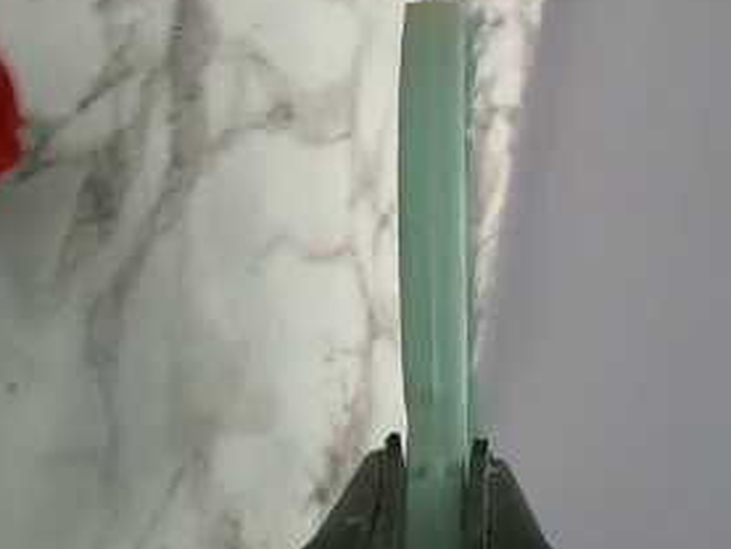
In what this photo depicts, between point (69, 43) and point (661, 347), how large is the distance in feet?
0.869

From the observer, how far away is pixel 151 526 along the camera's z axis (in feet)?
1.047

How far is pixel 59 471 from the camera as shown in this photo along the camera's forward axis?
292mm

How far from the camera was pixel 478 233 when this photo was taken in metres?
0.472

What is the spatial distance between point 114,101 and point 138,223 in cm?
3.5

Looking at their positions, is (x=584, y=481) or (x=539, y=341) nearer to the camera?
(x=584, y=481)

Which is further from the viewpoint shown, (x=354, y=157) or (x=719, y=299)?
(x=719, y=299)

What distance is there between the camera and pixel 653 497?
0.415 m

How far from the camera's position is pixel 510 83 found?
19.07 inches

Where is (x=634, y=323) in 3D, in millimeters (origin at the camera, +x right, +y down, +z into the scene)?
(118, 21, 443)

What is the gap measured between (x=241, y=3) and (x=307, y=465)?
16.0 cm

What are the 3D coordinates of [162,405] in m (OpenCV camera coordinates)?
(-0.061, 0.040, 0.322)

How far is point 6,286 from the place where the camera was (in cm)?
27.8

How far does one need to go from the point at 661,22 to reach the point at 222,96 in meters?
0.239

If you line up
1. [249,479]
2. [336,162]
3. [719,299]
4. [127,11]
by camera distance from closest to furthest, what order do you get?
[127,11]
[249,479]
[336,162]
[719,299]

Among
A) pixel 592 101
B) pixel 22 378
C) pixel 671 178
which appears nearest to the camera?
pixel 22 378

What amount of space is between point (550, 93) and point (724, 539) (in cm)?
22.7

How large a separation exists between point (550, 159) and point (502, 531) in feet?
1.305

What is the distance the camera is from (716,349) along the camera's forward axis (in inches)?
16.45

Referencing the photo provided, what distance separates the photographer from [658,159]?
45.9 centimetres

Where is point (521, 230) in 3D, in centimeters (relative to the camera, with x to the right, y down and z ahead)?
(7.4, -2.0, 48.9)

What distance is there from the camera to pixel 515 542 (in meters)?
0.105

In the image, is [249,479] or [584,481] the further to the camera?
[584,481]
